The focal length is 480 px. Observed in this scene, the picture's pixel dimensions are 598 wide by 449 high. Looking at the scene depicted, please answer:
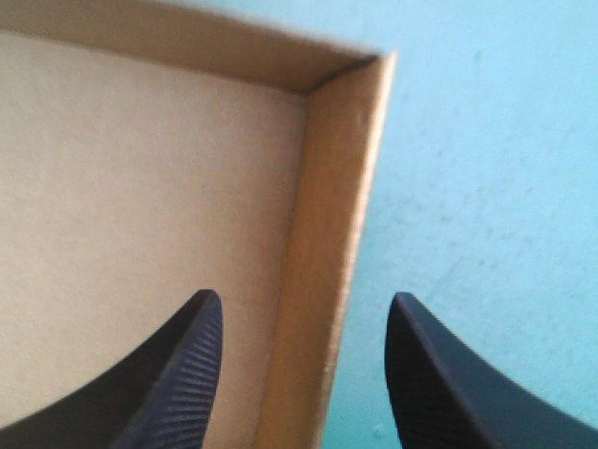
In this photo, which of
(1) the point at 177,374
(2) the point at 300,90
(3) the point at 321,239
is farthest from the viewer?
(2) the point at 300,90

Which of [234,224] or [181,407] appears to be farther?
[234,224]

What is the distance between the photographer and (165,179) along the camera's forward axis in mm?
205

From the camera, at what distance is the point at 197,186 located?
0.206 metres

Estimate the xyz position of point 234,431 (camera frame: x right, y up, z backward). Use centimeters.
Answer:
(-3.0, -9.4, -22.6)

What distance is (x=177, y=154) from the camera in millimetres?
203

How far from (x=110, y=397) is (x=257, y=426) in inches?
6.53

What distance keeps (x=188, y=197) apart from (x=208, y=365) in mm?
112

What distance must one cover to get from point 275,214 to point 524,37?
0.426 ft

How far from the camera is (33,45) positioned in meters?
0.192

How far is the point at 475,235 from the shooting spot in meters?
0.216

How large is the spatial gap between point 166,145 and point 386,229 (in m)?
0.102

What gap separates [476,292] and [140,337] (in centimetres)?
15.3

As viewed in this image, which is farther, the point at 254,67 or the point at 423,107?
the point at 423,107

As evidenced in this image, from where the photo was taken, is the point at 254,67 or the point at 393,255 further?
the point at 393,255

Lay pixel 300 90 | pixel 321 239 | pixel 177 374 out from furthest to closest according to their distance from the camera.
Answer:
1. pixel 300 90
2. pixel 321 239
3. pixel 177 374

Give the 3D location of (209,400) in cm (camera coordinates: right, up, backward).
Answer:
(-2.0, -4.0, -11.3)

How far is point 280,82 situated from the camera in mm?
190

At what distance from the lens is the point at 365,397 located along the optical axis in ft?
0.746

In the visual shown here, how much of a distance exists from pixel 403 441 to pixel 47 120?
180 millimetres

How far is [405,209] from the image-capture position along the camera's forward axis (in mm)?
213

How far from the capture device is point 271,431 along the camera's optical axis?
0.198 metres

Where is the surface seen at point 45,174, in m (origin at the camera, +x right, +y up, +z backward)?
(-0.107, 0.021, -0.202)
